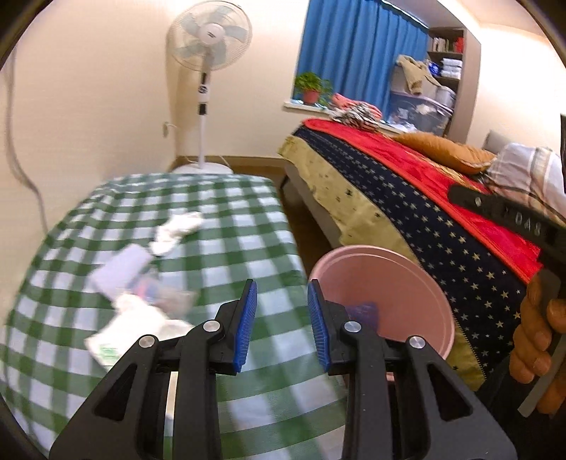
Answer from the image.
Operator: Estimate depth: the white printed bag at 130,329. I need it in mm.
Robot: 160 millimeters.
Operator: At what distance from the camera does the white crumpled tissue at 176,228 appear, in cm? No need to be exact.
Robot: Approximately 30 centimeters.
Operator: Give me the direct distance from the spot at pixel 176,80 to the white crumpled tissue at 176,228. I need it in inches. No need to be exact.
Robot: It comes to 51 inches.
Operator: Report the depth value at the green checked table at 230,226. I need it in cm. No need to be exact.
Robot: Depth: 35 centimeters.
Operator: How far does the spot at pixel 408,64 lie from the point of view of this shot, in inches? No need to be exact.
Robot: Roughly 58 inches.
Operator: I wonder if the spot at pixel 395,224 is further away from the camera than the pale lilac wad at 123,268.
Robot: yes
